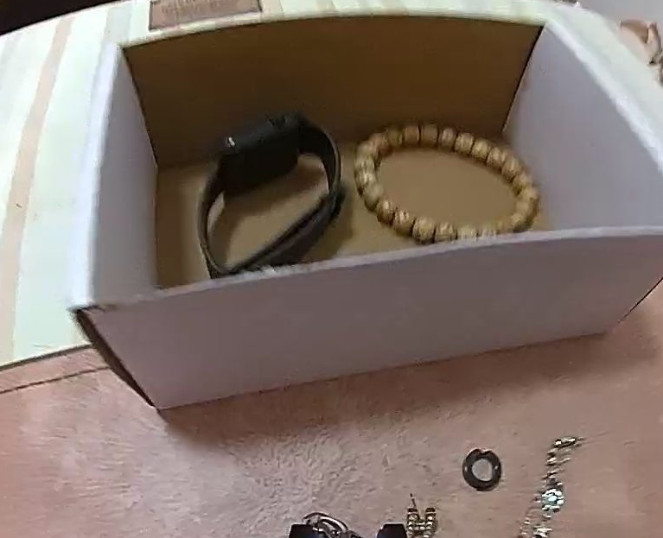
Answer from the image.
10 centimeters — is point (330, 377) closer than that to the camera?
No
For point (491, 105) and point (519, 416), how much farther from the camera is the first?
Around 6.6 centimeters
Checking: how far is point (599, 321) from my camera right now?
Around 18.3 centimeters
